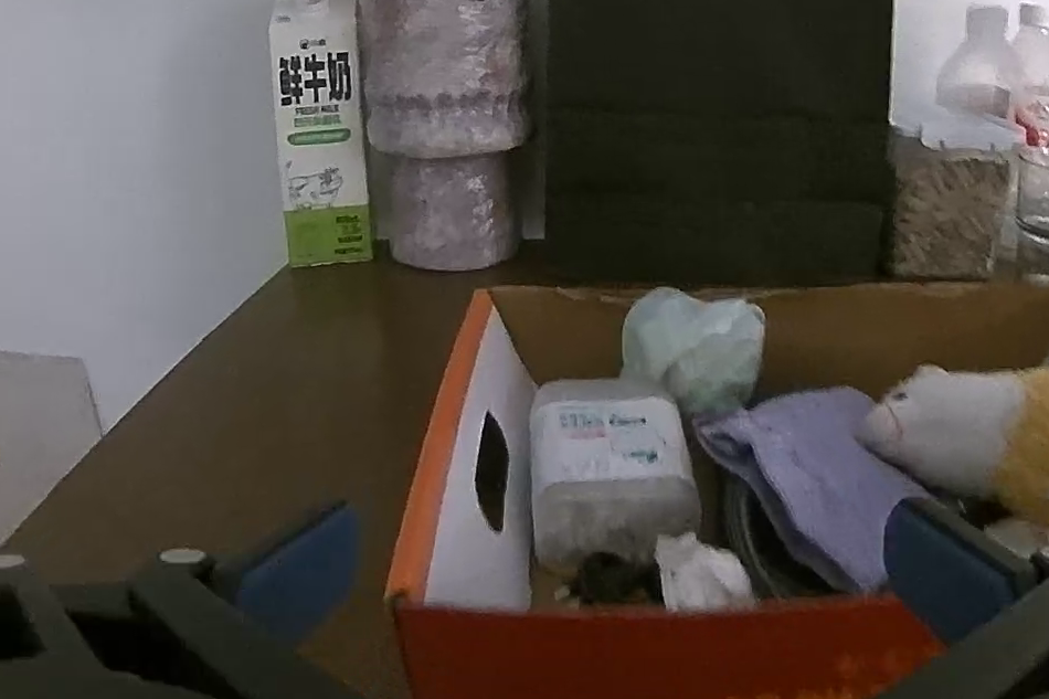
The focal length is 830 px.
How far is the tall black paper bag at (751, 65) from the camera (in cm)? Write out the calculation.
True size ≈ 24.9 cm
Edge pixels: (549, 61), (890, 68)
Size in the image = √((890 - 549)² + (68 - 61)²) = 341 px
Depth = focal length × true size / size in the image = 830 × 24.9 / 341 = 60.6 cm
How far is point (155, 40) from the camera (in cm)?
68.7
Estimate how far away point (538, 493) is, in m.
0.303
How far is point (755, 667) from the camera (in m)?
0.206
